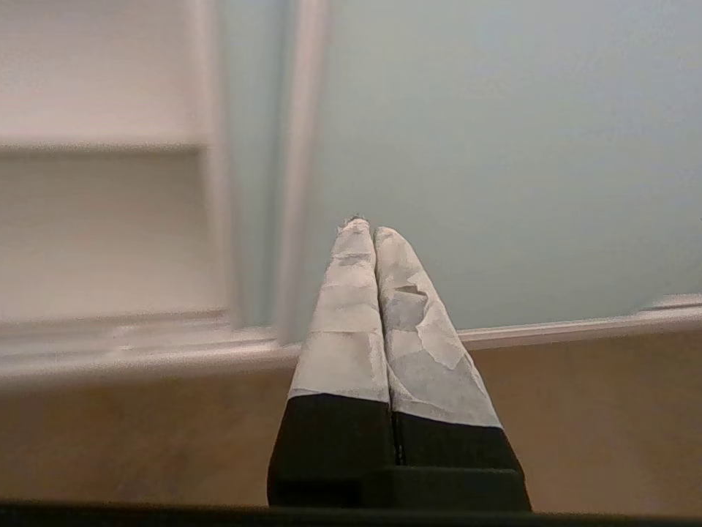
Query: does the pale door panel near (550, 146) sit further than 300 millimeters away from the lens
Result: Yes.
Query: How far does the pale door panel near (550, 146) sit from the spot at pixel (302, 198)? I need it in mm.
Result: About 314 millimeters.
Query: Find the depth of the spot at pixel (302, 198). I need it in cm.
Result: About 56.6 centimeters.
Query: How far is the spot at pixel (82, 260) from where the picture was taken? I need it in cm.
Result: About 100.2 centimeters.
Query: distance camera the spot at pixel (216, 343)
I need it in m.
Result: About 0.947 meters.
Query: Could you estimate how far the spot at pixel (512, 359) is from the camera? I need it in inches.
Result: About 45.0 inches.
